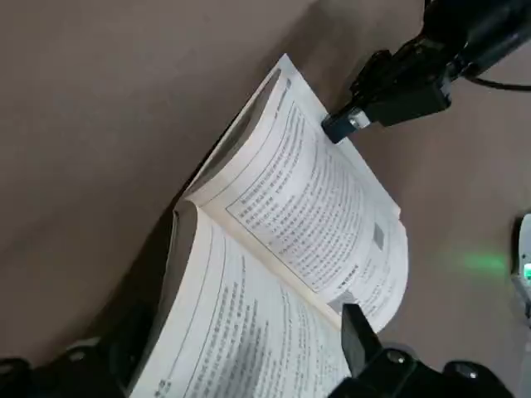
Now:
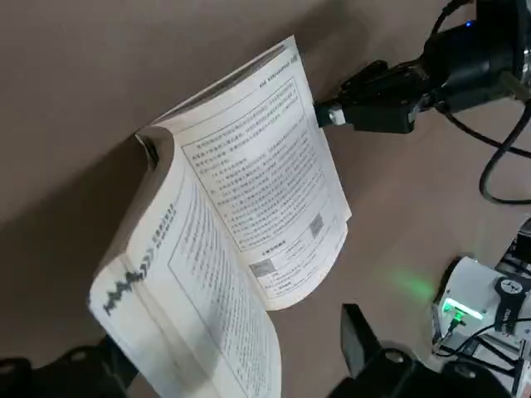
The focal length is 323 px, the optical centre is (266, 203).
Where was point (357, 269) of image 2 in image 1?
[427, 266]
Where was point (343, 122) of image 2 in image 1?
[367, 123]
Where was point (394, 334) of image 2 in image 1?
[487, 321]
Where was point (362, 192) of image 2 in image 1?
[404, 187]
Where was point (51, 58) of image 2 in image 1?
[71, 163]
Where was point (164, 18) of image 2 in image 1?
[165, 85]
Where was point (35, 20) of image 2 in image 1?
[46, 132]
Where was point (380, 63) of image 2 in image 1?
[380, 53]
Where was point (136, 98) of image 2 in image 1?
[163, 173]
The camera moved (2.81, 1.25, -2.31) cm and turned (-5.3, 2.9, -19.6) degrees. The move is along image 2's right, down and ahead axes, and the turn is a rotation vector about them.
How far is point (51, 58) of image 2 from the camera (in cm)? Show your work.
Match in image 1: (71, 163)
Lens distortion: small
With the camera's turn undone = (71, 163) rotated by (5.3, -2.9, 19.6) degrees = (75, 61)
Disparity in x = 75 - 51 = 24 px
Pixels from centre = 75 - 266 = -191 px
Depth = (focal length * move right - pixels from centre * move ahead) / disparity = (323 * 2.81 - (-191) * (-2.31)) / 24 = (907.63 - 441.21) / 24 = 466.42 / 24 = 19.4 cm
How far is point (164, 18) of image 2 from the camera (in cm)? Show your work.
Match in image 1: (165, 85)
Lens distortion: small
With the camera's turn undone = (165, 85) rotated by (5.3, -2.9, 19.6) degrees = (196, 16)
Disparity in x = 196 - 164 = 32 px
Pixels from centre = 196 - 266 = -70 px
Depth = (focal length * move right - pixels from centre * move ahead) / disparity = (323 * 2.81 - (-70) * (-2.31)) / 32 = (907.63 - 161.7) / 32 = 745.93 / 32 = 23.3 cm
